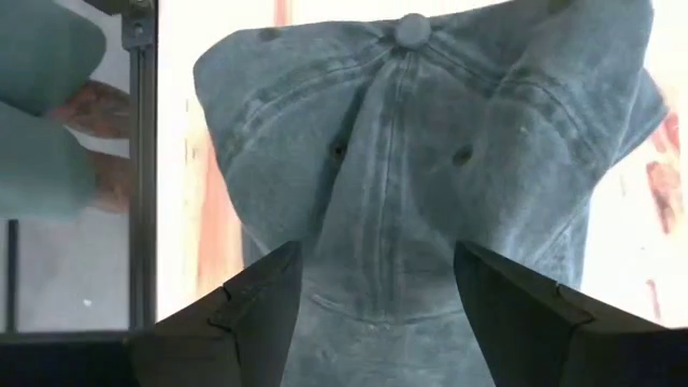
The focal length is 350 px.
Input: If the picture were flipped upside down, would the top button @ <414, 30> be below the grey hat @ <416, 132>?
Output: yes
Input: If rows were numbered upward starting from the bottom edge, which of the top button @ <414, 30> or the grey hat would be in a higher-numbered row?
Output: the top button
